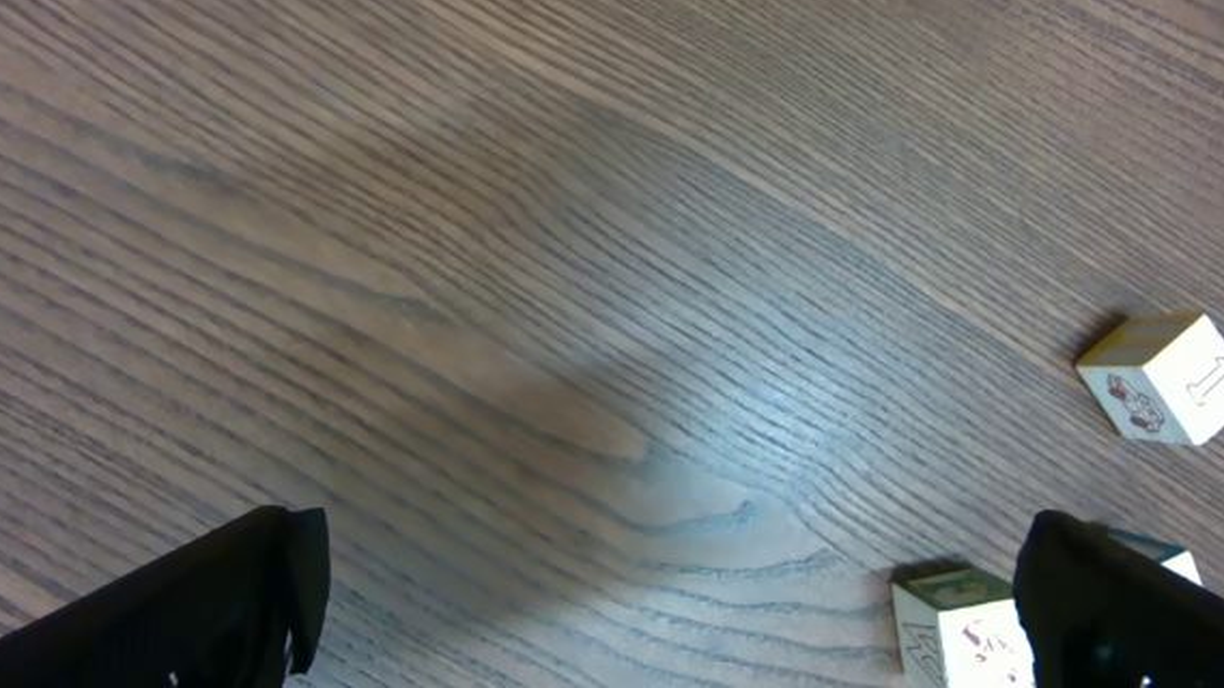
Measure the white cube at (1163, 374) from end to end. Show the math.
Actual size ~ 4.3 cm
Edge pixels: (1128, 323), (1207, 438)
Size in pixels = sqrt((1207 - 1128)**2 + (438 - 323)**2) = 140 px
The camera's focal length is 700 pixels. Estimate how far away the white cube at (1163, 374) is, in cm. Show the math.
Distance = focal length * actual size / size in pixels = 700 * 4.3 / 140 = 21.5 cm
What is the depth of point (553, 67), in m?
0.229
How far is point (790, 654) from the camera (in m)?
0.220
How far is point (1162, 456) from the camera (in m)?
0.245
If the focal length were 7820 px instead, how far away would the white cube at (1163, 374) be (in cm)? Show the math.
Distance = focal length * actual size / size in pixels = 7820 * 4.3 / 140 = 240.2 cm
